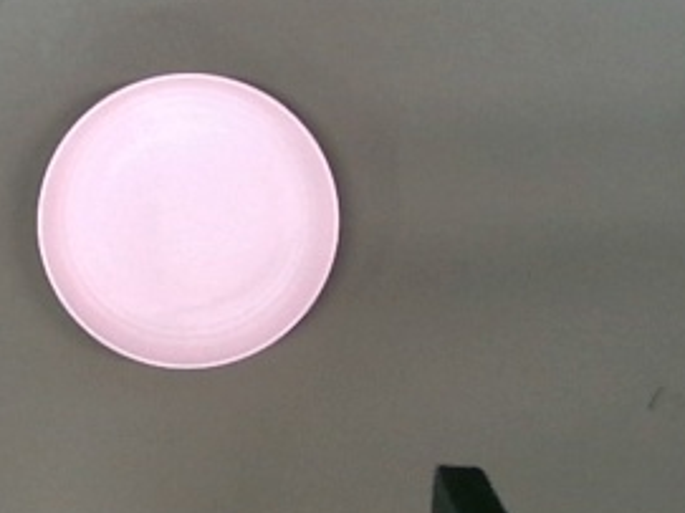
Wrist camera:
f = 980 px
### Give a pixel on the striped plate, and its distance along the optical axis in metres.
Striped plate not found

